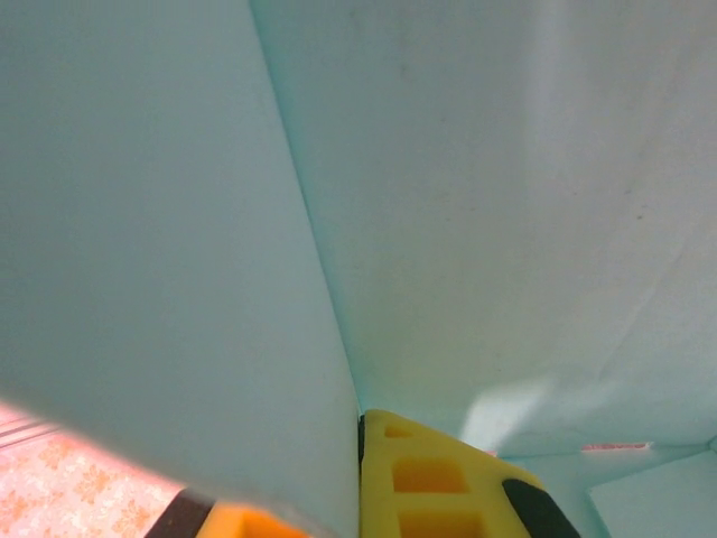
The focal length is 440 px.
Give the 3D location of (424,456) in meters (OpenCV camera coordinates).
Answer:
(0.010, 0.031, 0.071)

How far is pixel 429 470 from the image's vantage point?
2.79 inches

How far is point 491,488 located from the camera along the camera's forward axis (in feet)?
0.20

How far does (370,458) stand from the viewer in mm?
69

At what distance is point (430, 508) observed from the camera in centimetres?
5.8

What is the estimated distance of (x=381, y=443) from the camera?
0.07 m

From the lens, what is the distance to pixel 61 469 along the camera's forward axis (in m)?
0.69

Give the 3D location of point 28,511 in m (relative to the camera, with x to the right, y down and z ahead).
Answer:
(-0.507, 0.373, 0.659)

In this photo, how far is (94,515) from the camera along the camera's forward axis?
650 millimetres

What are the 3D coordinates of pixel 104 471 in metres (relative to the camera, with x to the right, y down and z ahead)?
(-0.410, 0.326, 0.687)

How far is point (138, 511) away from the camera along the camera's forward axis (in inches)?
25.50

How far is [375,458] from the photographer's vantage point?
69mm
